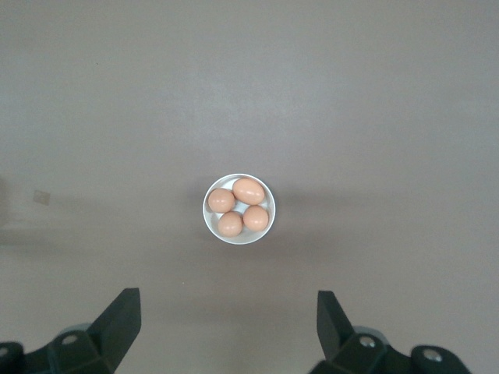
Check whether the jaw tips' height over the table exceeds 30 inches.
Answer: no
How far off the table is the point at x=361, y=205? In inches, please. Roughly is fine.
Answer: approximately 0 inches
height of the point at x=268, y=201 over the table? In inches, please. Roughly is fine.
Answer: approximately 1 inch
